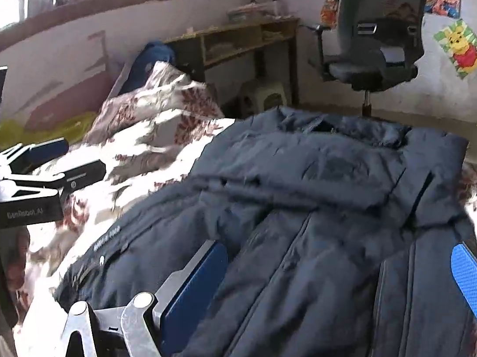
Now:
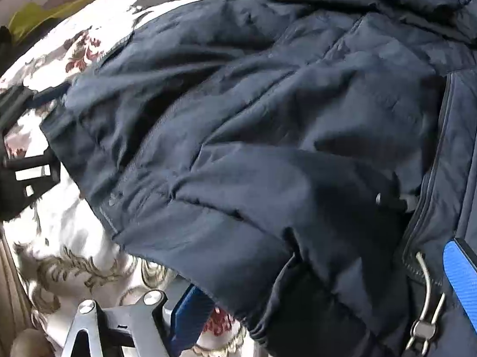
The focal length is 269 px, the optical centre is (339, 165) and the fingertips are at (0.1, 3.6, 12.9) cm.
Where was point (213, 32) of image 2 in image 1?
[192, 242]
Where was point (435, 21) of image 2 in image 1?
[369, 213]
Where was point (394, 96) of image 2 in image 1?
[339, 301]
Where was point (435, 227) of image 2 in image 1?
out of view
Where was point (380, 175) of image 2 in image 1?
out of view
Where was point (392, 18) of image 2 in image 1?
[333, 215]
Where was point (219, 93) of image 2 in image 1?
[212, 316]
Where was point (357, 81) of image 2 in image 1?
[310, 293]
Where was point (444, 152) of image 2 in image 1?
[379, 338]
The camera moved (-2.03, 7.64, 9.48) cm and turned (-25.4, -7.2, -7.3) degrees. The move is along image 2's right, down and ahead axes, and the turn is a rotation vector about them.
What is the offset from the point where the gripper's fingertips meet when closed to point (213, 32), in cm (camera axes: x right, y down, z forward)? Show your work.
In image 1: (192, 242)
Lens distortion: too large to triangulate
Estimated depth: about 22.6 cm
Right of the camera: about -12.7 cm
Down from the camera: about -13.5 cm
From the fingertips = (right, down, depth) - fingertips = (-12.7, -13.5, 22.6) - (0.1, 3.6, 12.9) = (-12.8, -17.1, 9.7) cm
Would closing now pinch that exact spot? no
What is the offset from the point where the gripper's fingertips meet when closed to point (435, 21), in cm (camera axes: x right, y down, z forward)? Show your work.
In image 1: (369, 213)
Lens distortion: too large to triangulate
Estimated depth: about 25.2 cm
Right of the camera: about 10.6 cm
Down from the camera: about -16.0 cm
From the fingertips = (right, down, depth) - fingertips = (10.6, -16.0, 25.2) - (0.1, 3.6, 12.9) = (10.5, -19.6, 12.3) cm
Would closing now pinch that exact spot? no
